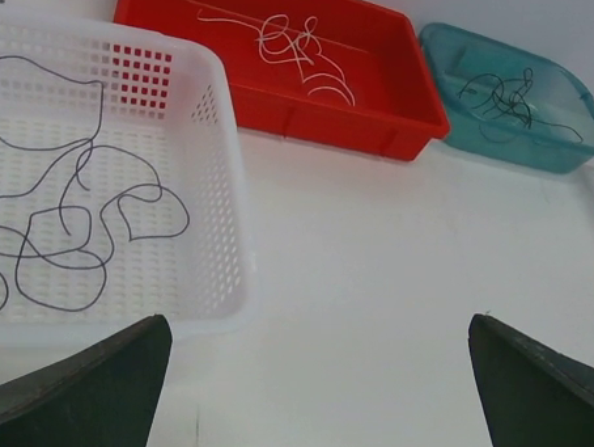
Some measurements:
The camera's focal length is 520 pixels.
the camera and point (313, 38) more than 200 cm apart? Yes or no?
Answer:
no
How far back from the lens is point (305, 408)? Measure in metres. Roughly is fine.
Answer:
I'd say 0.47 m.
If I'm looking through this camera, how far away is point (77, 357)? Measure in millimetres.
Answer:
Point (77, 357) sits about 105 mm away.
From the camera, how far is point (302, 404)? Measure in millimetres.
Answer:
Somewhere near 470 mm.
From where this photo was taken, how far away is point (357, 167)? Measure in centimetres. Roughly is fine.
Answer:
71 cm from the camera.
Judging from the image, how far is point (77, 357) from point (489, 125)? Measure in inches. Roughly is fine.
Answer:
Around 30 in, point to point.
